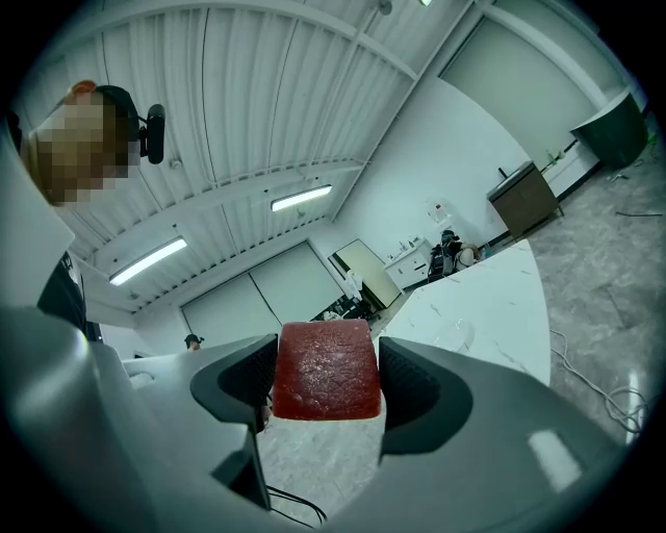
How much farther into the scene does the surface at (316,303) lie than the surface at (366,160)?
about 3.3 feet
Which is the more faraway one, the surface at (396,181) or the surface at (363,208)?
the surface at (363,208)
How far is the surface at (355,292) from where the picture was taken?
about 10.8 feet
I want to know how far the surface at (229,156) is from the camera.
about 4.8 feet
What is the distance between the surface at (226,263) and the surface at (366,160), measured point to point?
about 12.7 feet
What's the camera depth reading for the surface at (226,263)?
about 10.8 feet
What distance separates the surface at (229,156) from the surface at (363,208)?
about 10.3 feet
